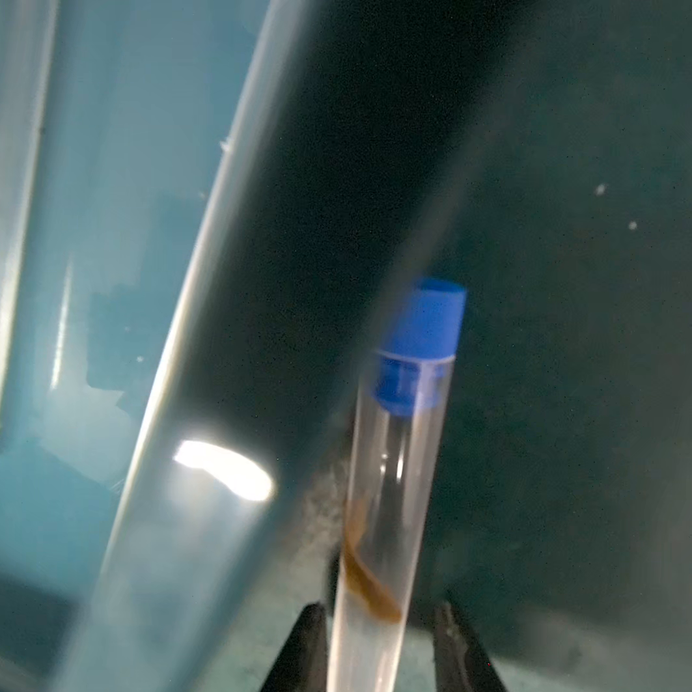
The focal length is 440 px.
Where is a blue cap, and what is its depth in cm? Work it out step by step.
Location: (422, 337)
Opposite edges: (400, 314), (460, 327)
Size in pixels = √((460 − 400)² + (327 − 314)²) = 61 px
True size ≈ 1.1 cm
Distance from the camera = focal length × true size ÷ size in pixels = 440 × 1.1 ÷ 61 = 7.9 cm
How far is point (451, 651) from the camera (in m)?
0.087
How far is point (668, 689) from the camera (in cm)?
9.1
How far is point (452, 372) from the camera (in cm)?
8.2
